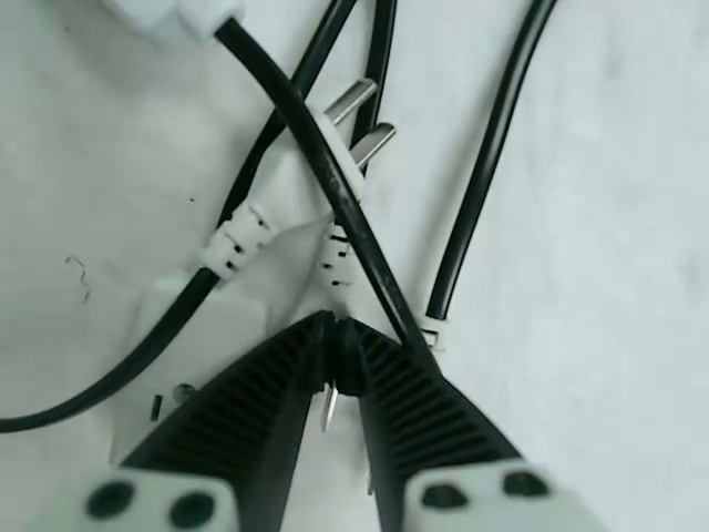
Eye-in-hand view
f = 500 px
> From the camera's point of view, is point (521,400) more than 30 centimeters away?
No.
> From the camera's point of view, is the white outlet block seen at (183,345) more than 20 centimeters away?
No.
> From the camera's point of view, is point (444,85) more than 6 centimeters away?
Yes.
